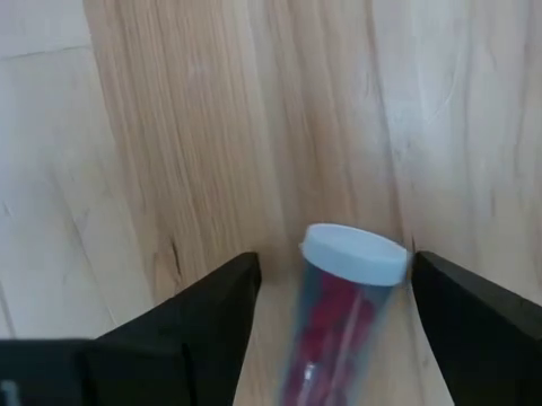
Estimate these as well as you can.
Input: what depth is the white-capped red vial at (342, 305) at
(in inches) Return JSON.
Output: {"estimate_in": 3.9}
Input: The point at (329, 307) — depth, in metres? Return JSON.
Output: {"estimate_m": 0.100}
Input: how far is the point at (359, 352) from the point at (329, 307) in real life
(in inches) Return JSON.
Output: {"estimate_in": 0.7}
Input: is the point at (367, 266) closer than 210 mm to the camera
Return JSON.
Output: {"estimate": true}
